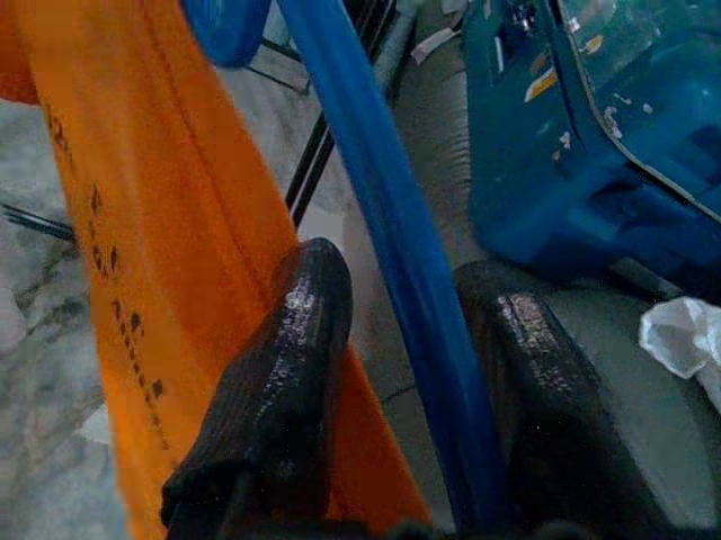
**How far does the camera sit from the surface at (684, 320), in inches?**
14.1 in

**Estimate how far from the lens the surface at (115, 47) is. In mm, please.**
131 mm

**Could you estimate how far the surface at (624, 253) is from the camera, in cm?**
46.6 cm

